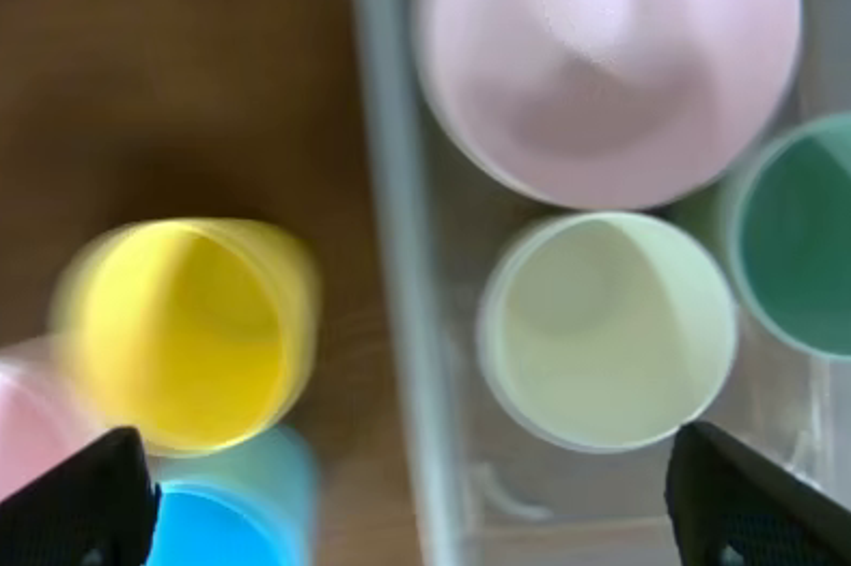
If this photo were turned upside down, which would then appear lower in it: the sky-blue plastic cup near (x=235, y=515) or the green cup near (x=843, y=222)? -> the green cup
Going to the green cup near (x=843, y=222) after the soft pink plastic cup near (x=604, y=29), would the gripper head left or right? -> right
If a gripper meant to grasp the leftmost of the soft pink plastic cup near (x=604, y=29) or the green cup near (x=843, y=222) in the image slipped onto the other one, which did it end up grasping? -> the green cup
